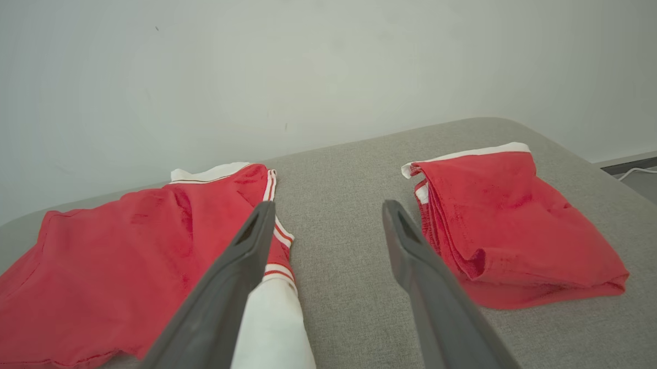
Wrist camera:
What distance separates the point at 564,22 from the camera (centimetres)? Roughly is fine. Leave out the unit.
51
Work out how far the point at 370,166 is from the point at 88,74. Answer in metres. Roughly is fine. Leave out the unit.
0.59
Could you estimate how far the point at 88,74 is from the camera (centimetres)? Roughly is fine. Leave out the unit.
53
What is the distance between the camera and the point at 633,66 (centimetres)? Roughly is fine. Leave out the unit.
56
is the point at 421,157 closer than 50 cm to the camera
yep
